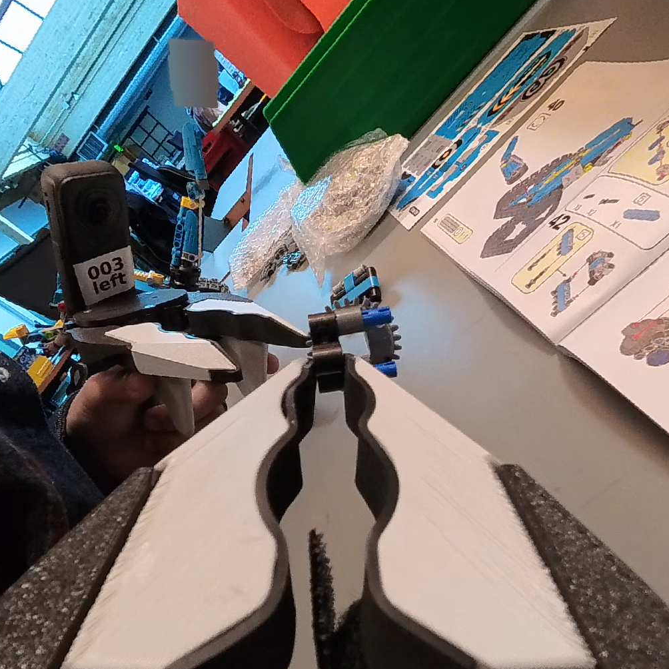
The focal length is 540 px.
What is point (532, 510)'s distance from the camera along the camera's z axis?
3.23 inches

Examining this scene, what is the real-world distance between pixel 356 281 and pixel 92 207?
166mm

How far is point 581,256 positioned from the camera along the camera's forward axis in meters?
0.21

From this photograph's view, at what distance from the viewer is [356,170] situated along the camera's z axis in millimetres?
424

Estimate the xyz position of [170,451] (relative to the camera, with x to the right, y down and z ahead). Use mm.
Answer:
(-109, 80, 347)

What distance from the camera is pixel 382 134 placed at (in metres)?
0.51

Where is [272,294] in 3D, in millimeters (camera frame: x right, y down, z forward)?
(-64, -35, 564)

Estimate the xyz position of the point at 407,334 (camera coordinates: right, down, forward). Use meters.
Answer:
(0.039, 0.003, 0.296)

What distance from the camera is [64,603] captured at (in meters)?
0.07

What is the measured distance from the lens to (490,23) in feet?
1.66

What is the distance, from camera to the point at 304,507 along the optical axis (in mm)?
257

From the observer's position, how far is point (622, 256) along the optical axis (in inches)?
7.81

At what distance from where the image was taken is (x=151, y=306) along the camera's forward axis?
330mm
